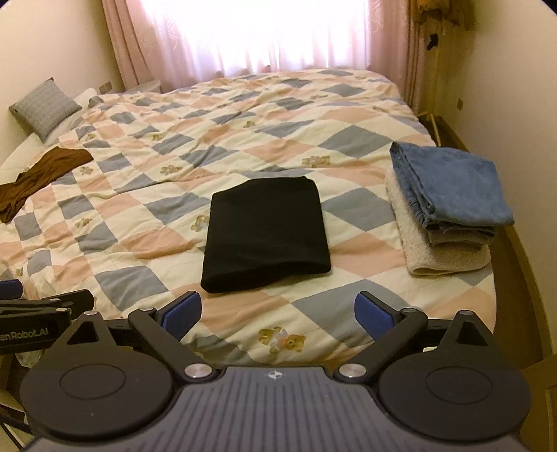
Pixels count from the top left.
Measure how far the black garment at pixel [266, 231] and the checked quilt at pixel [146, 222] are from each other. 34.7 centimeters or so.
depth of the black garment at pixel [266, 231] It's 51.5 centimeters away.
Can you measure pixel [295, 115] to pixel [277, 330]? The distance is about 81.0 centimeters.
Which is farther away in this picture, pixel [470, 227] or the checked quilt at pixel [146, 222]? The farther one is the checked quilt at pixel [146, 222].
